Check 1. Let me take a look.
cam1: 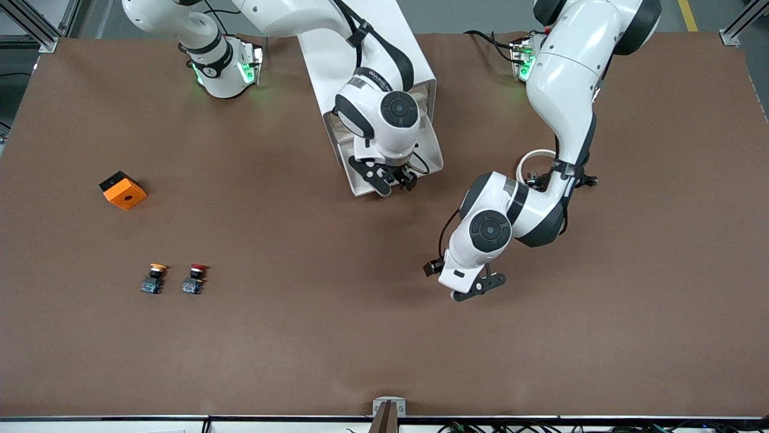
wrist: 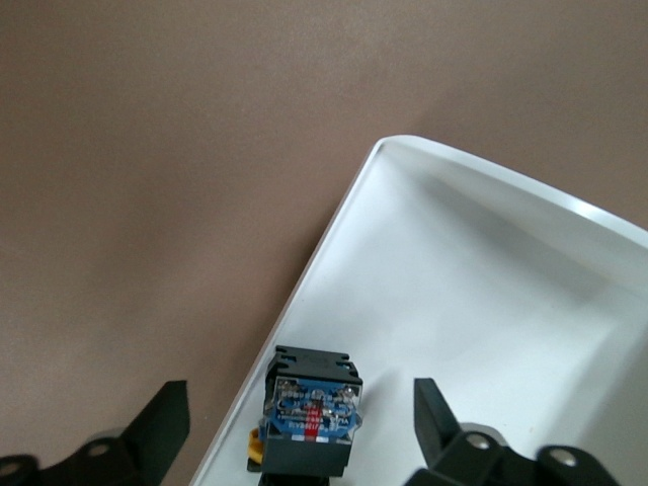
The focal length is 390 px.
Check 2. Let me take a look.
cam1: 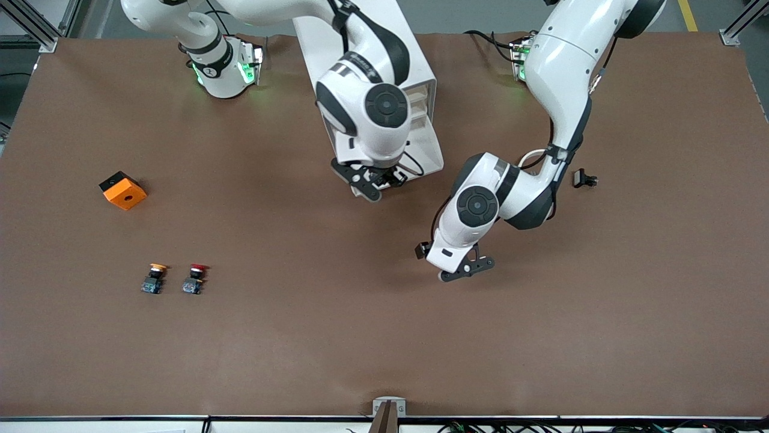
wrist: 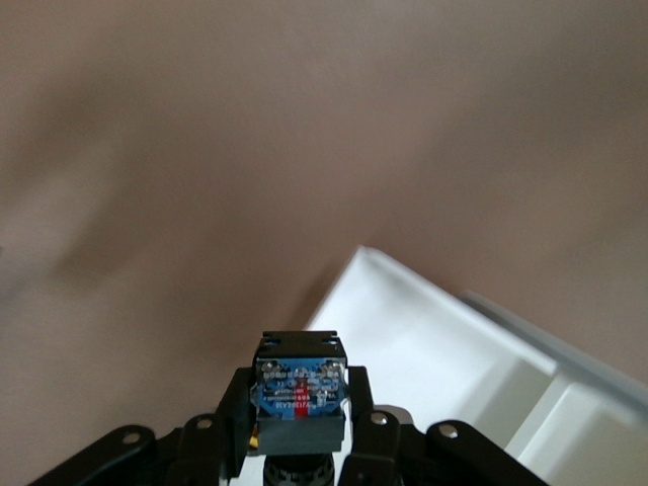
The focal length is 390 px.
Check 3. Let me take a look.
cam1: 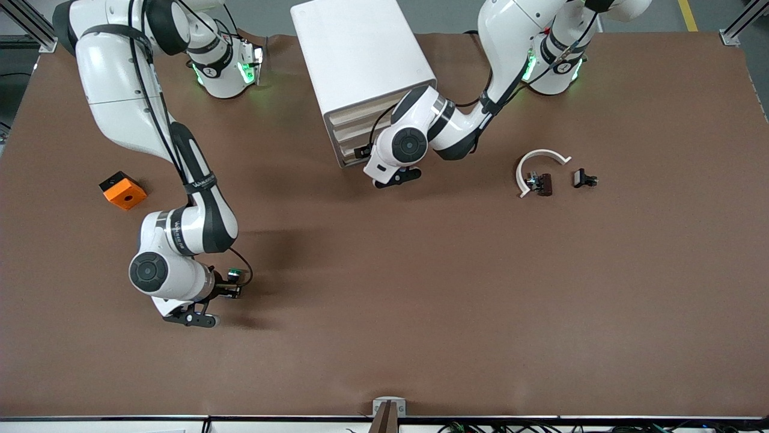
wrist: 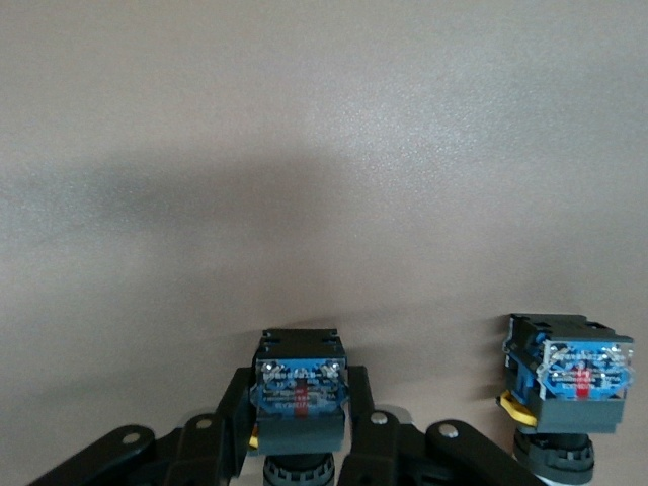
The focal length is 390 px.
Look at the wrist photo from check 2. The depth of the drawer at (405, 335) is 29.6 centimetres.
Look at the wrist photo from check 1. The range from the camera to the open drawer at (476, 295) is 17.6 centimetres.
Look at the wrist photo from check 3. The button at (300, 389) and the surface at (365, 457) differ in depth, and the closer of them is the surface at (365, 457).
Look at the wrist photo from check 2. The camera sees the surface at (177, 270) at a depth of 34.2 centimetres.
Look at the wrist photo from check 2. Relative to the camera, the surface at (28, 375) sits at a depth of 34.2 centimetres.
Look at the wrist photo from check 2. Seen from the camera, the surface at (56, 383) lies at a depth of 34.7 centimetres.
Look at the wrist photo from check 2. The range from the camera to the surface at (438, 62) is 33.8 centimetres.
